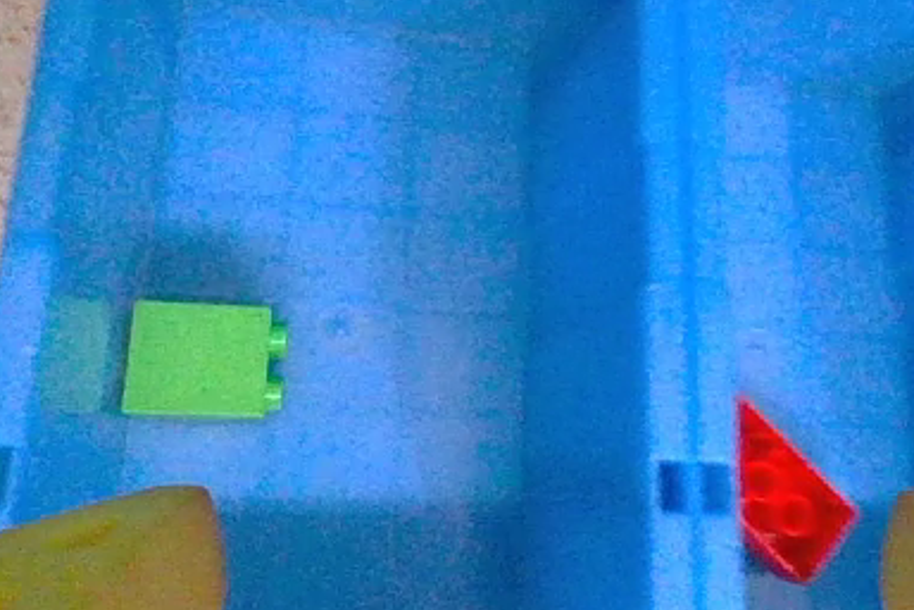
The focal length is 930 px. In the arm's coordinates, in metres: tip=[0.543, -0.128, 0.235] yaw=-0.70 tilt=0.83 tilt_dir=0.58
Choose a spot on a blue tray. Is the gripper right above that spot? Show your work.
Blue tray: at (660, 227)
Where the gripper would land: (348, 508)
Gap right in the picture ≈ 0.061 m
Gap up in the picture ≈ 0.067 m
Picture right, in the arm's axes = (cos(yaw), sin(yaw)) = (cos(-0.70), sin(-0.70)) = (0.765, -0.644)
Picture up, in the arm's axes = (-sin(yaw), cos(yaw)) = (0.644, 0.765)
Move = gap right × picture right + gap up × picture up = 0.061 × (0.765, -0.644) + 0.067 × (0.644, 0.765) = (0.090, 0.012) m
Target = tip + move = (0.543, -0.128) + (0.090, 0.012) = (0.633, -0.116) m
Distance to move = √(0.090² + 0.012²) = 0.091 m
Lined up (within 0.02 m)? 0.091 ≥ 0.02, so no
